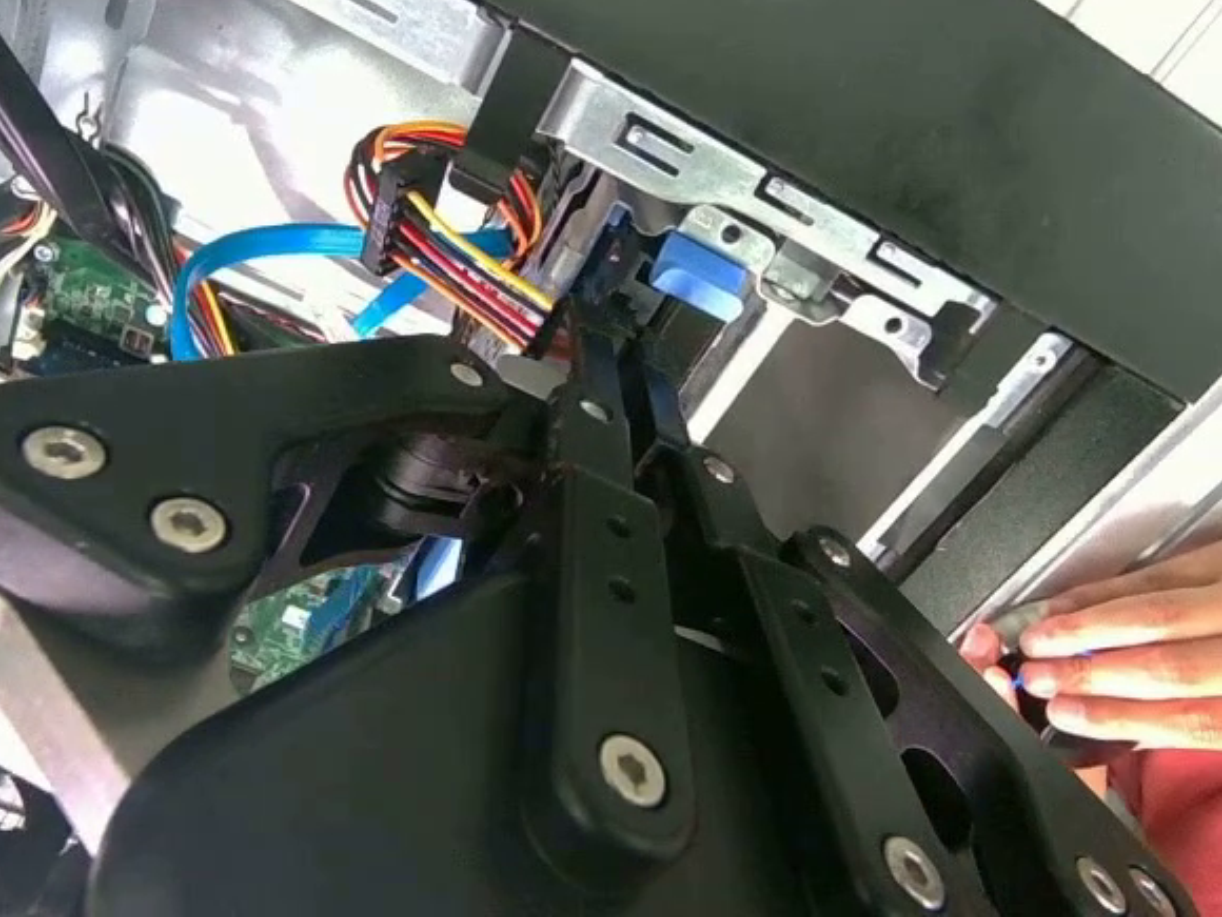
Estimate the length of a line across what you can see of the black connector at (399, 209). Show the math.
Real span: about 2.5 cm
Edges: (379, 272), (420, 148)
Span in the image = sqrt((420 - 379)^2 + (272 - 148)^2) = 131 px
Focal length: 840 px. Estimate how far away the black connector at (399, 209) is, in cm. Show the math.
Distance from the camera = focal length * real span / span in the image = 840 * 2.5 / 131 = 16.0 cm
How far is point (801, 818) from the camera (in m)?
0.071
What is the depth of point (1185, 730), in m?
0.333
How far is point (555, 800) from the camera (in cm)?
5.9
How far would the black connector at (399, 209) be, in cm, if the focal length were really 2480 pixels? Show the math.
Distance from the camera = focal length * real span / span in the image = 2480 * 2.5 / 131 = 47.3 cm
